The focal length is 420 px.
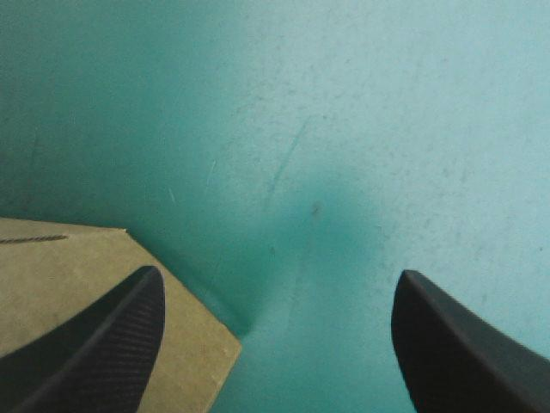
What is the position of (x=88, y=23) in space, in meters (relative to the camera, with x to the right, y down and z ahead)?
(-0.122, -0.108, 0.284)

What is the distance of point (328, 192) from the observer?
26.8 cm

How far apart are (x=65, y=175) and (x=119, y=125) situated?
0.167 ft

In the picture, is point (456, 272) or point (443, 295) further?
point (456, 272)

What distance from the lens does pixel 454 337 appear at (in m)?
0.086

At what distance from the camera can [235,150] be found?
0.275 m

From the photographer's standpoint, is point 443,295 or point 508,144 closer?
point 443,295

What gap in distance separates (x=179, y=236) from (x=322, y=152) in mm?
109

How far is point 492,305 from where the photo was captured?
259 millimetres

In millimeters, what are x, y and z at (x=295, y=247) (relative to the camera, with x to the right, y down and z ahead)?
(14, 39, 272)

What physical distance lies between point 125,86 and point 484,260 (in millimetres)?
252

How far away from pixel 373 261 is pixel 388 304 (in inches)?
1.11

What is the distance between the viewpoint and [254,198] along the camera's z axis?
274 mm

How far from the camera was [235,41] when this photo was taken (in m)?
0.273

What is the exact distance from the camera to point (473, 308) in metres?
0.260

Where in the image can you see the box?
(76, 259)

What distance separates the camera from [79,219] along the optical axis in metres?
0.288
